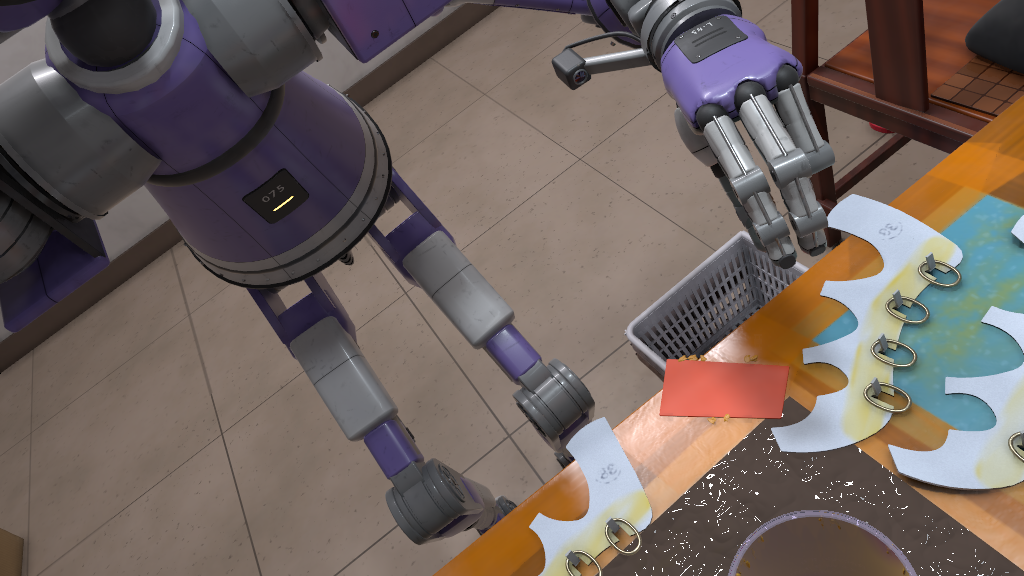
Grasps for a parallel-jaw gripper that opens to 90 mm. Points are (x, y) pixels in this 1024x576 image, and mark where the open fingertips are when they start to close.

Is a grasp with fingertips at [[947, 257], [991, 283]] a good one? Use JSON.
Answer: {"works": false, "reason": "misses"}

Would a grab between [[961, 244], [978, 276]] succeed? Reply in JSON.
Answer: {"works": false, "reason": "misses"}

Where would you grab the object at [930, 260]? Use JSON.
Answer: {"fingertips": [[905, 289], [956, 247]]}

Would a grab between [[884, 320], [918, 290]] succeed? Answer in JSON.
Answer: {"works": true}

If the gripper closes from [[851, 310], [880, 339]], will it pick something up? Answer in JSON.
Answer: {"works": false, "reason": "misses"}

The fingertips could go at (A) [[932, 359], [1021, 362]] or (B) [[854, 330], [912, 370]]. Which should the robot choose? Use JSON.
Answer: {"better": "B", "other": "misses"}

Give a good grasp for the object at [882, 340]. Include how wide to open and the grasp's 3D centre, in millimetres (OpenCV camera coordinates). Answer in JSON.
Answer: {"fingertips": [[868, 377], [903, 321]], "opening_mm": 51, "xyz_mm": [256, 42, 505]}

